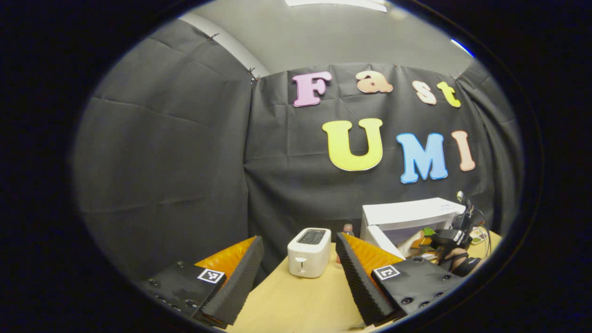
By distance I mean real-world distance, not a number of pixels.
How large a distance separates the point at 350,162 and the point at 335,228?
428 mm

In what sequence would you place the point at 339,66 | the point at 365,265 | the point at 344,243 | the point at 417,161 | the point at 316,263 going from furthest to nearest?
the point at 339,66
the point at 417,161
the point at 316,263
the point at 344,243
the point at 365,265

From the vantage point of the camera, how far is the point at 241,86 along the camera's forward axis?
956 millimetres

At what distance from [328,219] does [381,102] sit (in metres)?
0.907

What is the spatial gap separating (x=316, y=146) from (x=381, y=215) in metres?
0.549

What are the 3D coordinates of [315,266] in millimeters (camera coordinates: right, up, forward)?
(67, -405, 427)

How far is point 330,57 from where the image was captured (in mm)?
1857

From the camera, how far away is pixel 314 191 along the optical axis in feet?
2.712

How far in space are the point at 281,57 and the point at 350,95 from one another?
81.93 inches

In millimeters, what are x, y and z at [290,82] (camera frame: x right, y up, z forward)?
(-46, 773, 1045)

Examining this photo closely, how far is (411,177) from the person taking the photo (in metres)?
0.691

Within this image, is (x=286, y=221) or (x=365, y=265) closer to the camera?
(x=365, y=265)

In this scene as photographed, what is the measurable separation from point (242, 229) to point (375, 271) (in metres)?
0.893

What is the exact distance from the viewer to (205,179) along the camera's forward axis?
64.8 cm

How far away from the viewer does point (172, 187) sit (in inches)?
18.76

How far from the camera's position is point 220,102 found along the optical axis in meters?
0.775

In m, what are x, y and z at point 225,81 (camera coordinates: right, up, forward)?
(-0.493, 0.672, 0.803)

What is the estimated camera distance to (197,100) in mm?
622

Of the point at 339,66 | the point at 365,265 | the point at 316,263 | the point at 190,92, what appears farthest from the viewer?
the point at 339,66

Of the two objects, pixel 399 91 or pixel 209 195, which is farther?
pixel 399 91

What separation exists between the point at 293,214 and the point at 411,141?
2.897 ft

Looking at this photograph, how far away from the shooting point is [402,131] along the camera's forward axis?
737 millimetres
